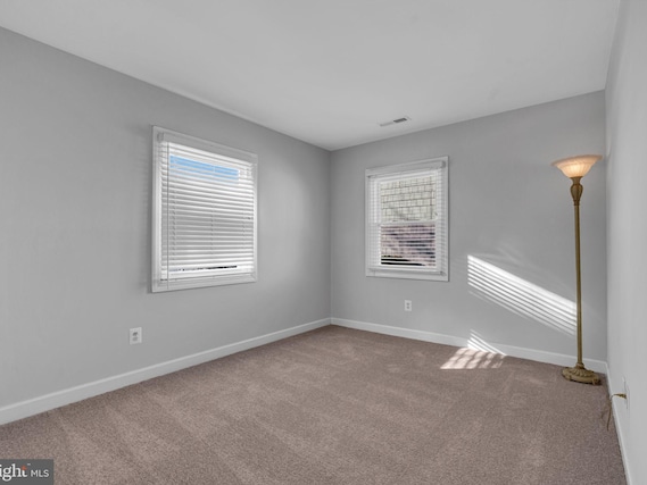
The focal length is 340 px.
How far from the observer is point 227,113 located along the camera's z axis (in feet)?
11.6

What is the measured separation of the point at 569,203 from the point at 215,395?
342 cm

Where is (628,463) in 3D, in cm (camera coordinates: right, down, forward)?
(146, 106, 157)

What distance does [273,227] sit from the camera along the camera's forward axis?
4030mm

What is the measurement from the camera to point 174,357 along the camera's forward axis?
309 cm

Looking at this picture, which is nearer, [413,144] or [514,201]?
[514,201]

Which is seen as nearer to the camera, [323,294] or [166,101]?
[166,101]

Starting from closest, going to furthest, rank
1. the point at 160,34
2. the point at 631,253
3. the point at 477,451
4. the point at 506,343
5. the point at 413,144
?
the point at 631,253 < the point at 477,451 < the point at 160,34 < the point at 506,343 < the point at 413,144

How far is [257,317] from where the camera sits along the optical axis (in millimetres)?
3821

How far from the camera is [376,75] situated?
2731mm

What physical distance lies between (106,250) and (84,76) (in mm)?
1285

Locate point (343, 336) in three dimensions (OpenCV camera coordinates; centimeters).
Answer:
(26, 115, 415)

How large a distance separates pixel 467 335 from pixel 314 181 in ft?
8.78

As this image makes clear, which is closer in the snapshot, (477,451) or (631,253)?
(631,253)

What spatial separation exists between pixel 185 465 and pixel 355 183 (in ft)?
11.8

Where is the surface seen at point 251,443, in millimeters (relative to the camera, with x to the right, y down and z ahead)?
(-401, 1137, 1942)

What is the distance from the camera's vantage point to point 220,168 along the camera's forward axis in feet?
11.4

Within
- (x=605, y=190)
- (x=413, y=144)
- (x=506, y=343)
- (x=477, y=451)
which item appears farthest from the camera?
(x=413, y=144)

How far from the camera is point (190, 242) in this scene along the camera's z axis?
3.18 metres

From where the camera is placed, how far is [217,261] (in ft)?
11.2

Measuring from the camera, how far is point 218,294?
344 centimetres

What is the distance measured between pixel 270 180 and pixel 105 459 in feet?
9.51

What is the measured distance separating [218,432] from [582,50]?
351 cm
